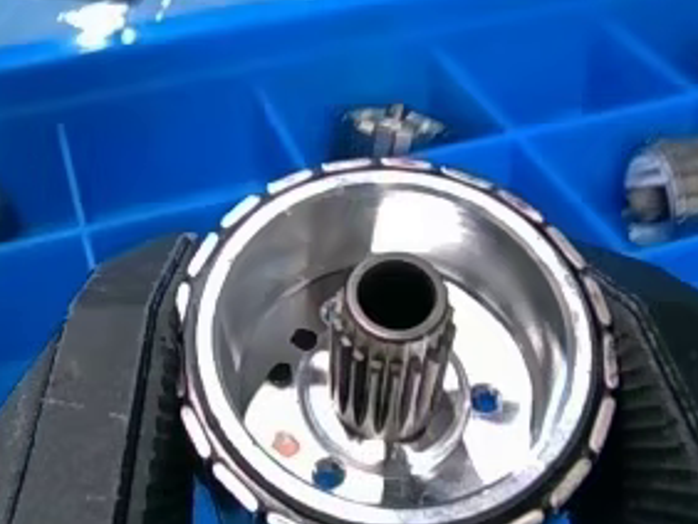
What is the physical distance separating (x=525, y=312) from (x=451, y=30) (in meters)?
0.196

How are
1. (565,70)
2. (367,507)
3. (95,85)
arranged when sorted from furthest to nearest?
(565,70)
(95,85)
(367,507)

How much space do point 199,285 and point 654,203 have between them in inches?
7.23

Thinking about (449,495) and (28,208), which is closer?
(449,495)

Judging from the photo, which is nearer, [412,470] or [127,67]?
[412,470]

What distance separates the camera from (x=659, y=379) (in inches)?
3.05

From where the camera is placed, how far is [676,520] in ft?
0.240

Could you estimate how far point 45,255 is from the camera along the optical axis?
212 mm

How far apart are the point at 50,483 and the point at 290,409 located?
2.5 cm

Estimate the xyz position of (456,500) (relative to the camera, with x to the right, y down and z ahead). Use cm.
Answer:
(0.8, 1.8, 7.7)

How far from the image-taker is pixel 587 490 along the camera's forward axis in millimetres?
90

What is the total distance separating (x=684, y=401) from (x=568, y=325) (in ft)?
0.039

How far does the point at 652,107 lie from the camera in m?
0.254

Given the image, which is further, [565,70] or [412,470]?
[565,70]

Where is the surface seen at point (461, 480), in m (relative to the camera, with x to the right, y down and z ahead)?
(0.009, 0.017, 0.080)

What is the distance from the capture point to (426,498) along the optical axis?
0.079 m

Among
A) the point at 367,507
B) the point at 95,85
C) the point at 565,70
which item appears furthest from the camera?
the point at 565,70

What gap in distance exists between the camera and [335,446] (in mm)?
83

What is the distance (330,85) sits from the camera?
0.266m

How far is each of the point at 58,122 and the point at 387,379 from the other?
18.5cm

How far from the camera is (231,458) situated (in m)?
0.077

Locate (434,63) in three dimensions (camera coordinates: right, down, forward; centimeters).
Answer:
(2.3, -5.6, 27.2)
